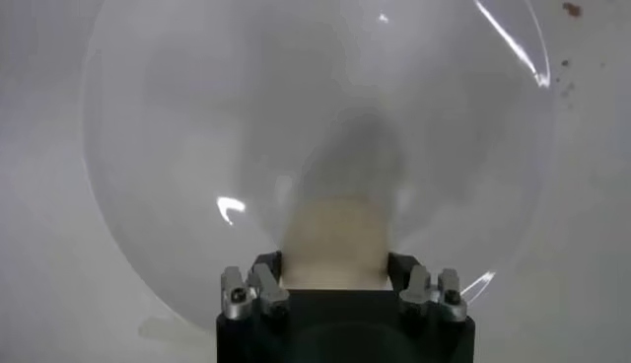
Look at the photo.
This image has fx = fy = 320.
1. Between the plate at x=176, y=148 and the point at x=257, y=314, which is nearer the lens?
point at x=257, y=314
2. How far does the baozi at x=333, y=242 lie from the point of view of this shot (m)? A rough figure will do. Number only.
0.22
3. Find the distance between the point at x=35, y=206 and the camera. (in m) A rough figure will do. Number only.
0.23
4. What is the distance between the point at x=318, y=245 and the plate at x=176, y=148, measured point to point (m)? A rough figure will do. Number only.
0.12
